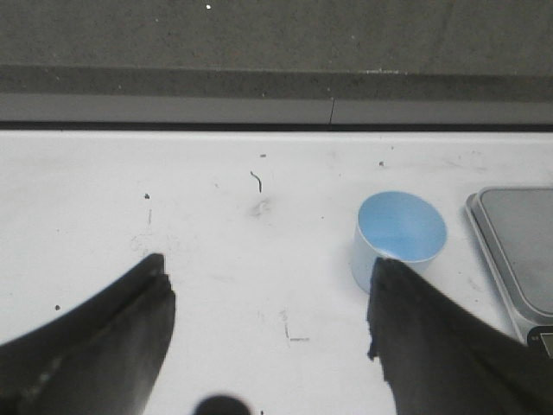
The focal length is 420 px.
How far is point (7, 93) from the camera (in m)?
0.504
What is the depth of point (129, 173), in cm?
49.8
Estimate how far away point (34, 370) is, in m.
0.063
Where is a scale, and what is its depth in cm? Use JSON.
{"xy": [511, 218], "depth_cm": 42.4}
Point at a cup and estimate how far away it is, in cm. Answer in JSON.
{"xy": [400, 226], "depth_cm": 40.4}
